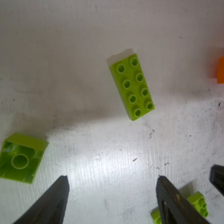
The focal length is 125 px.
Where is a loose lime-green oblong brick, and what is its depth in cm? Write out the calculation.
Location: (132, 86)
Endpoints: (117, 90), (145, 79)
Span in the image = √((145 − 117)² + (90 − 79)²) = 30 px
Physical span ≈ 3.1 cm
Distance from the camera = focal length × physical span / span in the image = 125 × 3.1 / 30 = 12.9 cm
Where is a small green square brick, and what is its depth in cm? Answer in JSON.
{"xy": [20, 158], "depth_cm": 11.0}
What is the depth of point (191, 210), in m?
0.062
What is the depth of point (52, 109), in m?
0.128
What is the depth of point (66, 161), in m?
0.139
